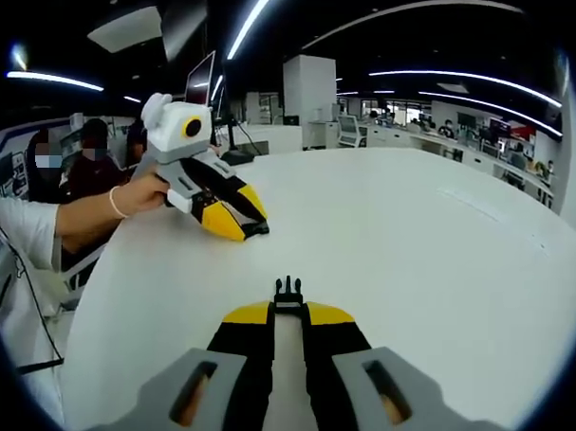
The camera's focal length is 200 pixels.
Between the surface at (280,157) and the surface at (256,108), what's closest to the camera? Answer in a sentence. The surface at (280,157) is the nearer one.
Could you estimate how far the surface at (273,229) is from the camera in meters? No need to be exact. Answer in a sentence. It's 0.22 metres away.
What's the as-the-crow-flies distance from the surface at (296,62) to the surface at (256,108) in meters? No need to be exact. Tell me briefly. Around 1.85 metres.
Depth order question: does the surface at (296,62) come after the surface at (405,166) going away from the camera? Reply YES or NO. YES
